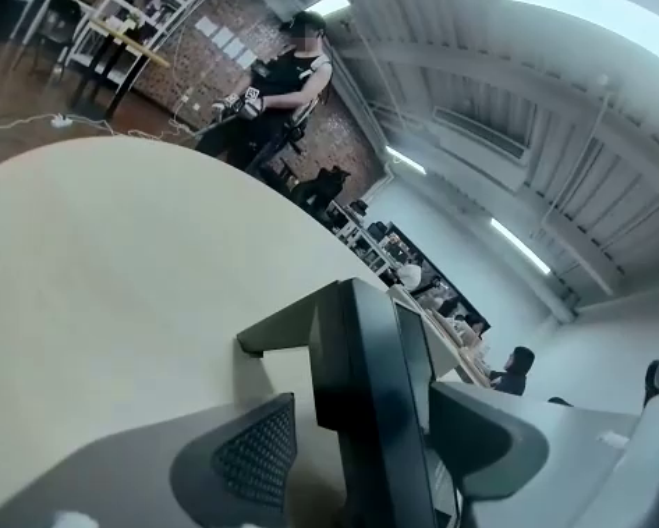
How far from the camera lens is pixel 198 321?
0.453 ft

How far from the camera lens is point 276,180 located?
7.323 feet

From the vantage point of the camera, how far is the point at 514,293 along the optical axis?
3.17 meters

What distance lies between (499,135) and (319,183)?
2.19m

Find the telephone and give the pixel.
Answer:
(378, 464)

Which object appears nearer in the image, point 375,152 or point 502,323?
point 502,323

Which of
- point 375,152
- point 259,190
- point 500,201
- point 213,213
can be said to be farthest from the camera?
point 375,152

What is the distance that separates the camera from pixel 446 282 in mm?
4036

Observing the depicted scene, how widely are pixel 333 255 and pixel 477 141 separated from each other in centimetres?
280.3

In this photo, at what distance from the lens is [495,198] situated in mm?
2915

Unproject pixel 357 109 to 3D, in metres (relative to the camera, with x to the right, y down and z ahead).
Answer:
(0.496, -3.291, 3.945)

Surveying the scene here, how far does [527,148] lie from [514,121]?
0.36 meters

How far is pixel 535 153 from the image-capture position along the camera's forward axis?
161.0 centimetres

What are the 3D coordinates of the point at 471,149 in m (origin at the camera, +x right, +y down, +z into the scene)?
(1.812, -1.567, 2.242)

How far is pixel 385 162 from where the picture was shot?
5.15 metres

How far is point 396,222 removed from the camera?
4.97 m

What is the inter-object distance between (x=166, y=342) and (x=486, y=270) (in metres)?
4.82

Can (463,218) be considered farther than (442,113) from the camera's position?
Yes
